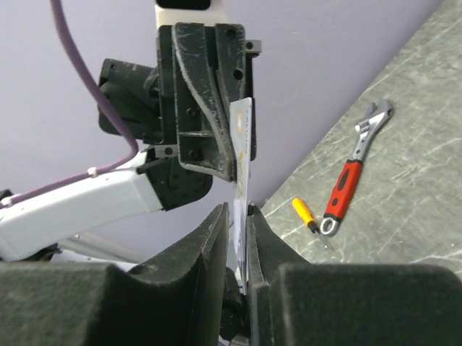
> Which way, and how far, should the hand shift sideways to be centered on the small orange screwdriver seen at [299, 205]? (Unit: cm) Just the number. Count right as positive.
9.9
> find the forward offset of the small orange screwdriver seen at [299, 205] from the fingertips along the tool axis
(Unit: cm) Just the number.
24.4
